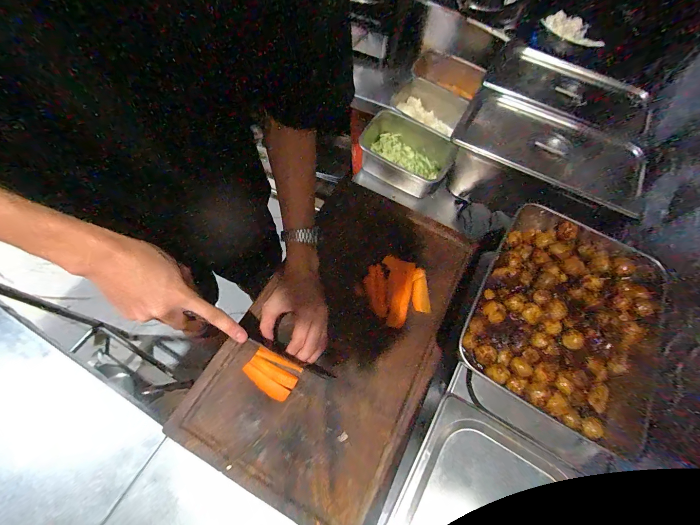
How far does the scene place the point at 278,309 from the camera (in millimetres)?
447

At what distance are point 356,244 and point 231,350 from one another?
258 millimetres

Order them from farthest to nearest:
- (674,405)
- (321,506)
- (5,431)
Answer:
(5,431)
(321,506)
(674,405)

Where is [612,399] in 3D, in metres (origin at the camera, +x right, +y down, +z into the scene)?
(0.286, 0.149, 0.325)

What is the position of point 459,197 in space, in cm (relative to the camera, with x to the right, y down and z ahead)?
(23.6, -14.1, 64.4)

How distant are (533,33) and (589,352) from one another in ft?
2.350

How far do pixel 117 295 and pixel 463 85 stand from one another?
84.1 cm

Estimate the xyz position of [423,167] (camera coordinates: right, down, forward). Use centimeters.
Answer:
(16.9, -21.8, 68.1)

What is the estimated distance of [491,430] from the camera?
1.048 feet

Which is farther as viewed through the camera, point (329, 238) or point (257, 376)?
point (329, 238)

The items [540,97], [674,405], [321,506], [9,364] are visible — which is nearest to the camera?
[674,405]

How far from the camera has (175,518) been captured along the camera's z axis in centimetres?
40.9

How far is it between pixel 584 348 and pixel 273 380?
0.401 meters

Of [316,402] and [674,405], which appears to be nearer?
[674,405]

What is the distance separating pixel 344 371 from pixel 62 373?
0.446 meters

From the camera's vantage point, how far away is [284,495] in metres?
0.379

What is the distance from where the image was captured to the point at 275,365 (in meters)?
0.435

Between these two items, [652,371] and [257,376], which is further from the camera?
[257,376]

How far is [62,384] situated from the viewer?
46.0 cm

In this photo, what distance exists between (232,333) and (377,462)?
26.2cm

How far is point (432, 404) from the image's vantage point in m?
0.435

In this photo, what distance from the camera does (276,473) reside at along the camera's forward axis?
1.276 feet

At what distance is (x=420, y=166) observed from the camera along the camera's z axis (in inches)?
26.85
